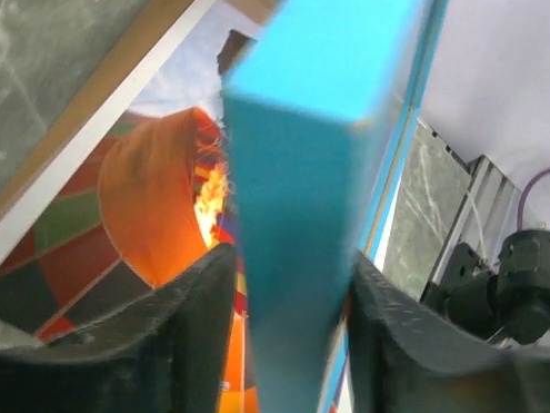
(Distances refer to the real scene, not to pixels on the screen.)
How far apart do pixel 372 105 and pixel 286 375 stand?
0.093 m

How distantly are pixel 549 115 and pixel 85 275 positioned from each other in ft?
1.919

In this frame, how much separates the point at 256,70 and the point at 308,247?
0.123ft

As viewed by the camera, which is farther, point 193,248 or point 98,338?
point 193,248

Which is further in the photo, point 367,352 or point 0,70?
point 0,70

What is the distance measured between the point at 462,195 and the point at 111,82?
449 millimetres

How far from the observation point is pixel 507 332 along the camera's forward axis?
41.5 cm

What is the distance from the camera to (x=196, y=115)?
0.446 meters

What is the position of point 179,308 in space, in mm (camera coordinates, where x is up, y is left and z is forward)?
(-19, 18, 93)

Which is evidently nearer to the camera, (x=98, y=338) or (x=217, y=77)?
(x=98, y=338)

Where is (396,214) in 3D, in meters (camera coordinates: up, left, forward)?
(-0.009, -0.137, 0.534)

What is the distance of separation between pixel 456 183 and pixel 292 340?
559 millimetres

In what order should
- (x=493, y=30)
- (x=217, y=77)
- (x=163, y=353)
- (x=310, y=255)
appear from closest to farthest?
(x=163, y=353) → (x=310, y=255) → (x=217, y=77) → (x=493, y=30)

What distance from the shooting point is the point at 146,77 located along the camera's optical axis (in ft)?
1.427

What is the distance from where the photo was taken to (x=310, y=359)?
0.133m

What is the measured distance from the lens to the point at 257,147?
0.084 m

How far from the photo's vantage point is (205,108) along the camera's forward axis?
17.90 inches

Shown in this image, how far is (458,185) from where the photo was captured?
0.627 meters

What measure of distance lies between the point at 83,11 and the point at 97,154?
15.2 centimetres

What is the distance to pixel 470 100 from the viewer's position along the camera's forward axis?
0.651 meters

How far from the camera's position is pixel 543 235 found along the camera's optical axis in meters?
0.411

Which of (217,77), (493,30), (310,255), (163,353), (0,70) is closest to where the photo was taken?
(163,353)

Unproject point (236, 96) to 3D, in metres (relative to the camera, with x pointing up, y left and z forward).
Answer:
(0.018, 0.006, 0.078)
